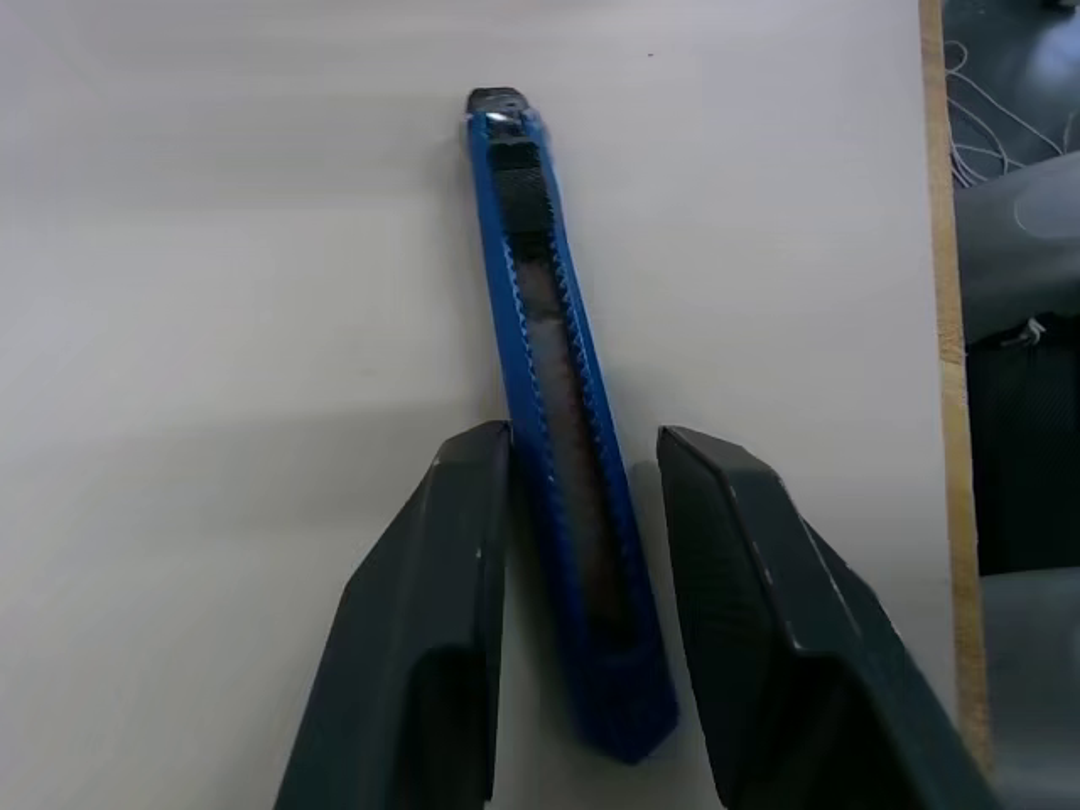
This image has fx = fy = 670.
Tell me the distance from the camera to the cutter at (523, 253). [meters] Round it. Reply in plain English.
0.11 meters from the camera.
